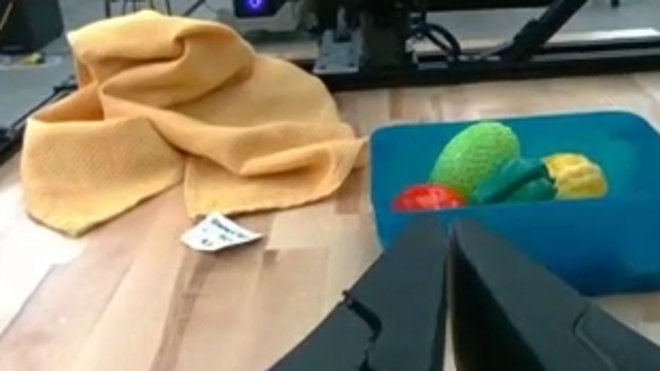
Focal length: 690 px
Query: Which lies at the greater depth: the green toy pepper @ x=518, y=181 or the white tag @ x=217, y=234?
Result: The white tag is the more distant one.
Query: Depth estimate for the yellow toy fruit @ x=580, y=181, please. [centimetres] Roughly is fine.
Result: The camera is 46 centimetres from the yellow toy fruit @ x=580, y=181.
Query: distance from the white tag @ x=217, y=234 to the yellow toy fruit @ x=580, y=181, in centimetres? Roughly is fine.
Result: Approximately 26 centimetres.
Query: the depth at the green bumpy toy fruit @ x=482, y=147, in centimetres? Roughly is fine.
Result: 46 centimetres.
